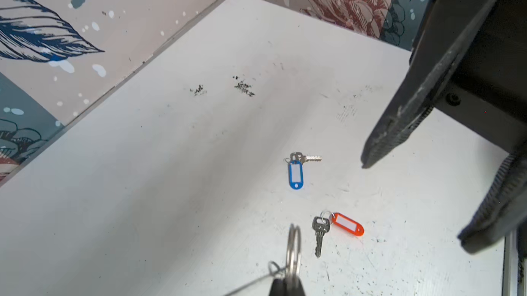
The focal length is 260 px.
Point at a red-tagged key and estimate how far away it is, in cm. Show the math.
Pixel: (340, 219)
Opposite edges: (333, 216), (364, 232)
Size in pixels = sqrt((364 - 333)^2 + (232 - 216)^2) = 35 px
Physical size: about 4.8 cm
Depth = focal length * physical size / size in pixels = 260 * 4.8 / 35 = 35.7 cm
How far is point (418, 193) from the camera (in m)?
0.407
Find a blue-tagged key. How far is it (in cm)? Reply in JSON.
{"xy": [299, 159], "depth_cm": 43.7}
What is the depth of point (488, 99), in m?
0.127
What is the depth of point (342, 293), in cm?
33.2
